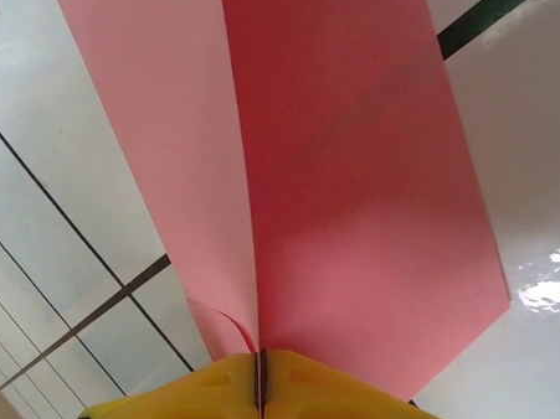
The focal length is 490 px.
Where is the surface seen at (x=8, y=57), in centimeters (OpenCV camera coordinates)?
(-9.3, -5.2, 16.0)

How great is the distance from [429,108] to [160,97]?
68 millimetres

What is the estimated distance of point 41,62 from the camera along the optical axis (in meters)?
0.149

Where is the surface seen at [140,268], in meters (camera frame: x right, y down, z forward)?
(-0.053, 0.022, 0.184)

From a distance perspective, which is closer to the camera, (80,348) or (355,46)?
(355,46)

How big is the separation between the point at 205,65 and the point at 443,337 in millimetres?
80

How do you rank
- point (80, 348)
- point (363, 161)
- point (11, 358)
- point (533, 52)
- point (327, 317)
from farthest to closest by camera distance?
point (11, 358), point (80, 348), point (327, 317), point (363, 161), point (533, 52)

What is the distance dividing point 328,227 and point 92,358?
227 millimetres

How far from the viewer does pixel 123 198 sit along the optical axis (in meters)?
0.164

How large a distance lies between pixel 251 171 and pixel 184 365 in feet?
0.414

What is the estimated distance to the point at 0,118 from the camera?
0.614 feet

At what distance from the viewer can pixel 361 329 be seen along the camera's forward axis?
120 millimetres

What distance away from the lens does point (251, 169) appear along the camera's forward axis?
0.112m

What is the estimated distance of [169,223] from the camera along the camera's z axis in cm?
15.3

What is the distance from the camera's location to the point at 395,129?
0.297ft

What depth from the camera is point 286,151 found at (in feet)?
0.344

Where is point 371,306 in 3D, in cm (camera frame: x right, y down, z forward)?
(2.1, 2.2, 11.5)

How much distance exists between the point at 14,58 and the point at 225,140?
0.304 feet

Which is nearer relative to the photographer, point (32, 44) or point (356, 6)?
point (356, 6)

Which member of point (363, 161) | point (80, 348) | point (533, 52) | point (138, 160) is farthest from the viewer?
point (80, 348)

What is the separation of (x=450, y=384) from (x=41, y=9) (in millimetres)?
148

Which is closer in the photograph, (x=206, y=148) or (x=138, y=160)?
(x=206, y=148)

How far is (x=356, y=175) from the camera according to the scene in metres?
0.099
